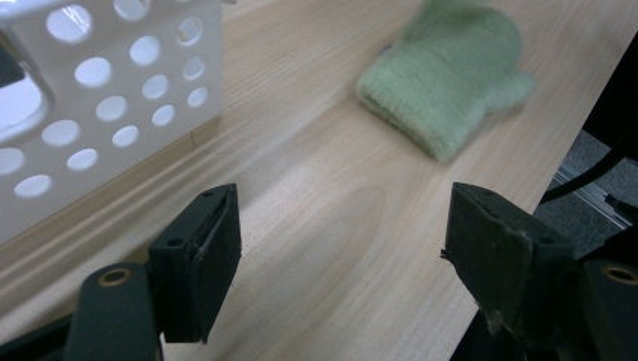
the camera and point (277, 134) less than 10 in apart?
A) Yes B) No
A
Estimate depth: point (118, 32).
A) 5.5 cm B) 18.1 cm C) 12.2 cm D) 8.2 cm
D
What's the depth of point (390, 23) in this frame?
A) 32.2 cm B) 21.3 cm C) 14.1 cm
B
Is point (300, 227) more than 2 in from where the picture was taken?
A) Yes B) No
A
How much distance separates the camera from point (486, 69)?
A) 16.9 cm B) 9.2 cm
A
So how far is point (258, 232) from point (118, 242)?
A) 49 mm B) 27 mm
A
